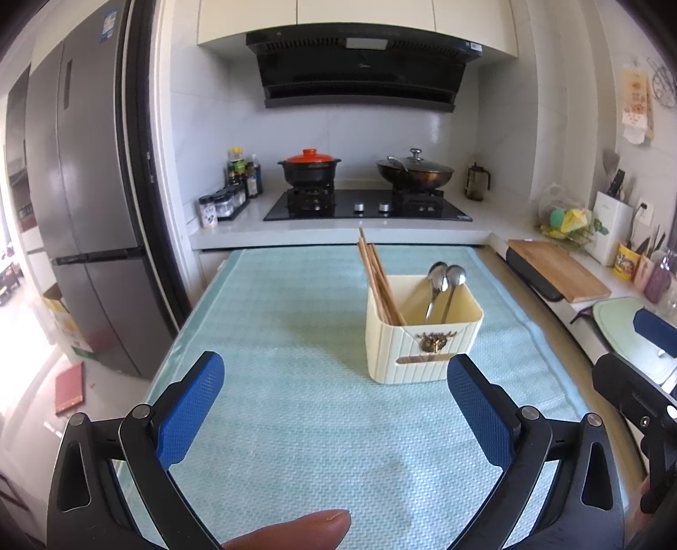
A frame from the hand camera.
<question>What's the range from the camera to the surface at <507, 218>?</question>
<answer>95.0 cm</answer>
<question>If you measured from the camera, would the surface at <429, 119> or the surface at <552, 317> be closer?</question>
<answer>The surface at <552, 317></answer>
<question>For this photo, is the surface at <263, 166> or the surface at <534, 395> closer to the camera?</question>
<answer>The surface at <534, 395></answer>
